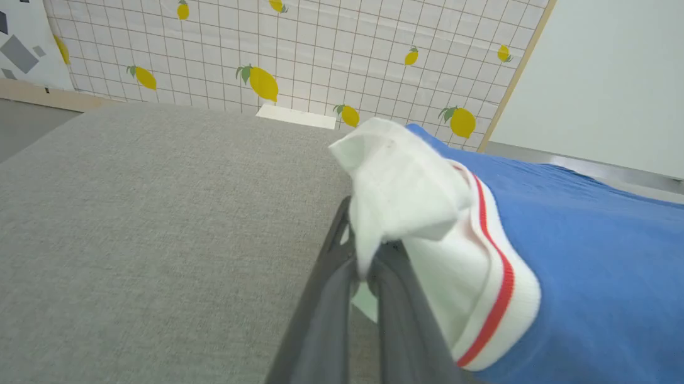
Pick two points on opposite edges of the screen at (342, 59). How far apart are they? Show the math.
True size ≈ 126.2 cm
Edge pixels: (70, 59), (527, 59)
Size in the image = 527 - 70 = 457 px
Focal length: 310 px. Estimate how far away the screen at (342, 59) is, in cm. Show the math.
Distance from the camera = focal length × true size / size in the image = 310 × 126.2 / 457 = 85.6 cm
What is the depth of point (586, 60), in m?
0.966
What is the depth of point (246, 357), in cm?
16.9
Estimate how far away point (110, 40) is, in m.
0.803
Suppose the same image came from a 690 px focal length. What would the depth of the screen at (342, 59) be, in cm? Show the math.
Distance from the camera = focal length × true size / size in the image = 690 × 126.2 / 457 = 190.5 cm
